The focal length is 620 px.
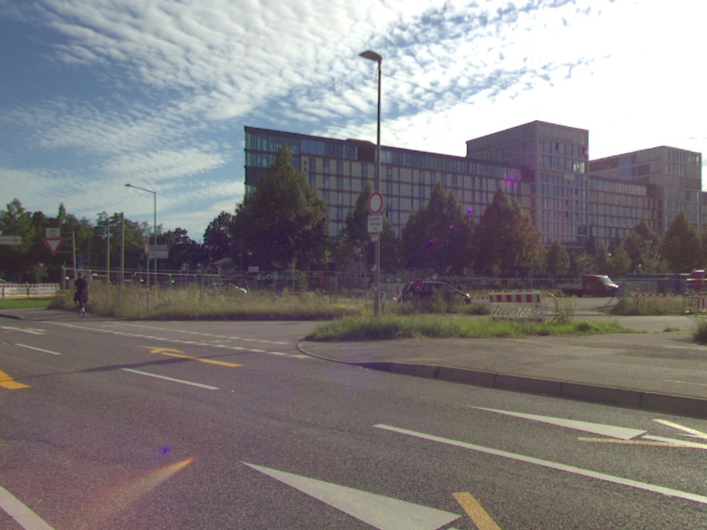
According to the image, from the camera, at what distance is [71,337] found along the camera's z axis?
17.8 metres

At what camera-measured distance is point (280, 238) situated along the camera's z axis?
196 feet

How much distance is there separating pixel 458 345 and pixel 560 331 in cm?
544

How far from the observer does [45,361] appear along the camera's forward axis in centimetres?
1165

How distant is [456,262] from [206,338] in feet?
179

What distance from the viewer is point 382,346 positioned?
45.0ft

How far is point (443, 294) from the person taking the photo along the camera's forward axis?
111ft

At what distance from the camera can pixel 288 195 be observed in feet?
205

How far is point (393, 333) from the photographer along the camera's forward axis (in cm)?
1529

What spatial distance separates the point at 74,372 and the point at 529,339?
34.9ft

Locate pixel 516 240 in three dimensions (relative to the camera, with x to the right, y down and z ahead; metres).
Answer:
(19.81, -2.88, 74.47)

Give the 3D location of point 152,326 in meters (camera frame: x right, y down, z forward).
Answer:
(-7.52, 2.24, 23.70)

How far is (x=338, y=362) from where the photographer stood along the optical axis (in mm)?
10996

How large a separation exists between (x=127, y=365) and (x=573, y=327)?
483 inches

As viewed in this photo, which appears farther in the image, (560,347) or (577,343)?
(577,343)

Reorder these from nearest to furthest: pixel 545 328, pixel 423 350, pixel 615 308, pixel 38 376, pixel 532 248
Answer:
pixel 38 376, pixel 423 350, pixel 545 328, pixel 615 308, pixel 532 248

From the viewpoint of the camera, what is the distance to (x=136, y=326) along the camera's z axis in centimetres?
2332

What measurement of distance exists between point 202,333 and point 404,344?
854 cm

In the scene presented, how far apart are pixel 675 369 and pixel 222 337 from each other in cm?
1268

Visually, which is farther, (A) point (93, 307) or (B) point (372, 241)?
(B) point (372, 241)

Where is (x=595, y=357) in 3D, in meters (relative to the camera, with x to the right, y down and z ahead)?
(4.15, 1.54, 10.46)

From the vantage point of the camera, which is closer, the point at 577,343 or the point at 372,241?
the point at 577,343

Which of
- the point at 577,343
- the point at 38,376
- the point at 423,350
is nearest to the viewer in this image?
the point at 38,376
